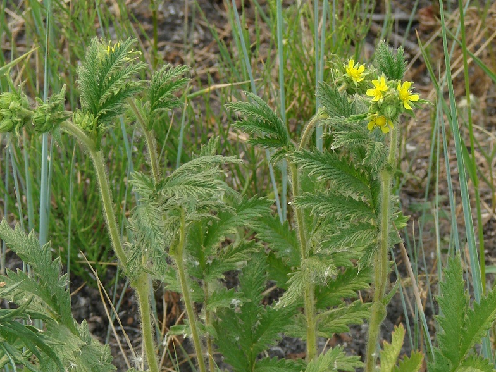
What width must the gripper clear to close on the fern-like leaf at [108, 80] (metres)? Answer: 0.033 m
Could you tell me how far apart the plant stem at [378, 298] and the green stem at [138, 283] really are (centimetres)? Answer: 13.5 cm
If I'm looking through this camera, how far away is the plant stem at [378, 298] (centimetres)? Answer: 58.1 cm
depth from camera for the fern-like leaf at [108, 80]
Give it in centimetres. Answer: 51.6 cm
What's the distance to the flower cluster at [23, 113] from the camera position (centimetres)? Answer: 48.7 cm
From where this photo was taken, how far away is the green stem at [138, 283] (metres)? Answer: 0.548 m
